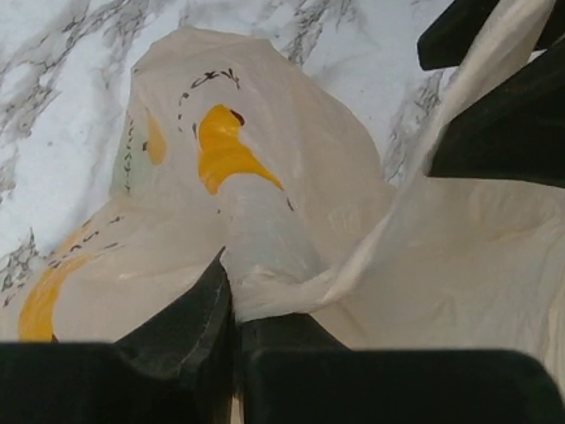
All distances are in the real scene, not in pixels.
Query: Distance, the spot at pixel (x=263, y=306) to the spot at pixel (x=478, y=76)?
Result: Straight line: 9.5 centimetres.
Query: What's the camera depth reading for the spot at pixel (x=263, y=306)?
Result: The camera is 10.0 centimetres from the spot at pixel (x=263, y=306).
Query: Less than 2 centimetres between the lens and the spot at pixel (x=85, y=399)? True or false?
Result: false
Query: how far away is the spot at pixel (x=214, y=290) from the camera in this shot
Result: It's about 10.9 centimetres away.
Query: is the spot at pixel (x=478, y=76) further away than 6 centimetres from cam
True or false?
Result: true
